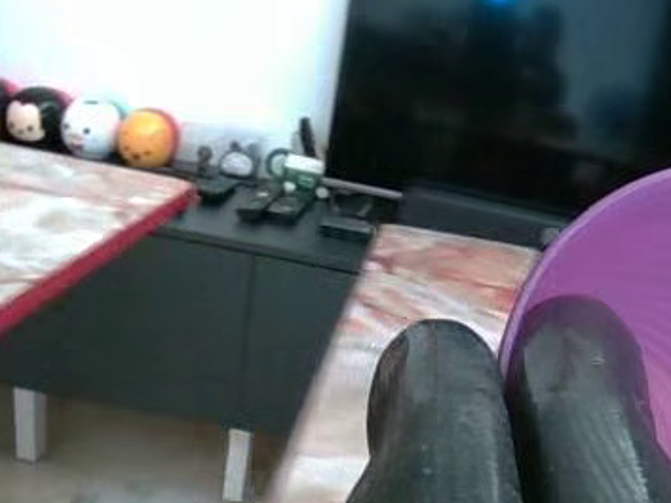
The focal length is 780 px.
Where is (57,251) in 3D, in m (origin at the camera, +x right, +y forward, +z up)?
(-0.224, 0.666, -0.001)

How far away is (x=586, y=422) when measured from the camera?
69 millimetres

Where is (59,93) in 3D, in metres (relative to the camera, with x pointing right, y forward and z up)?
(-0.532, 1.620, 0.305)

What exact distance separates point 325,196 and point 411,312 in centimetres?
90.9

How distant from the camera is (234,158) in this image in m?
1.580

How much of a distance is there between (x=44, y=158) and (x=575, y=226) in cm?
90.3

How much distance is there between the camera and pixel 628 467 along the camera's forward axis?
62 millimetres

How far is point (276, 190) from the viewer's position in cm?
150.5

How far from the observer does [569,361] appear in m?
0.082

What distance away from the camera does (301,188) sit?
1.554 m

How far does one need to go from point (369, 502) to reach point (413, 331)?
3.5 cm

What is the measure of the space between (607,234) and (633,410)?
0.049 m

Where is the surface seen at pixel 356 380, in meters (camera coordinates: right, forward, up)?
(0.014, 0.511, -0.086)

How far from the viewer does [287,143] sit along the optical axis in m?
1.607

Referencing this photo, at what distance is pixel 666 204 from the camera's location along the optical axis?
0.113 m

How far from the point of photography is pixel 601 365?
8.0 centimetres
